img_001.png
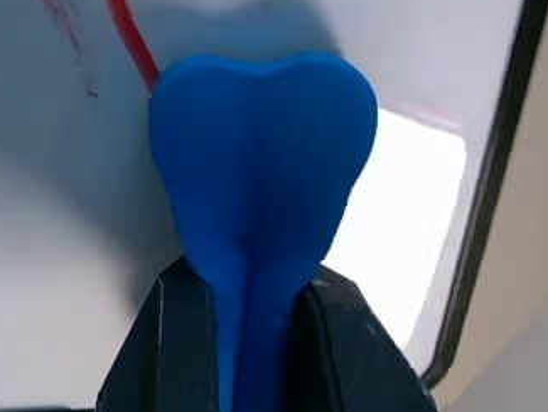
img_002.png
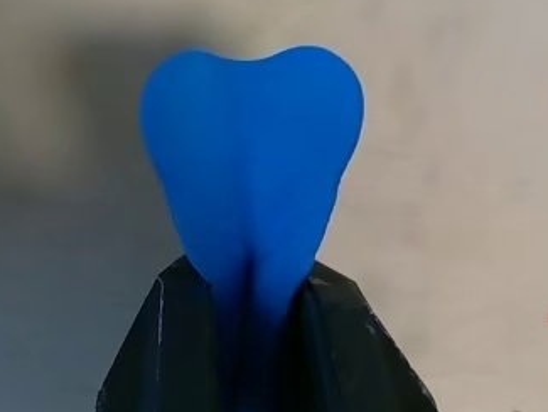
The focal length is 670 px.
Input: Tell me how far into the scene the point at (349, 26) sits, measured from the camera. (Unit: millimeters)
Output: 150mm
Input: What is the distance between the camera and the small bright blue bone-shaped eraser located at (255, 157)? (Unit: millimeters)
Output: 104mm
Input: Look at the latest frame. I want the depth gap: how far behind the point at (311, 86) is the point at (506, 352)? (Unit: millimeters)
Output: 53mm
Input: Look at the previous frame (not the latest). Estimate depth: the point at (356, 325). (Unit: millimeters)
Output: 101mm
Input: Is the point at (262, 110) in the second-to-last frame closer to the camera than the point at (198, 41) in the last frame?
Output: yes
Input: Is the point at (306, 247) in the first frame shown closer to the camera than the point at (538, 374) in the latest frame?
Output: yes
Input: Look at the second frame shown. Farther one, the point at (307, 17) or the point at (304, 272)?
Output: the point at (307, 17)
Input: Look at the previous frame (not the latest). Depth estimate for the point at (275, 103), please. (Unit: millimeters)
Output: 101mm
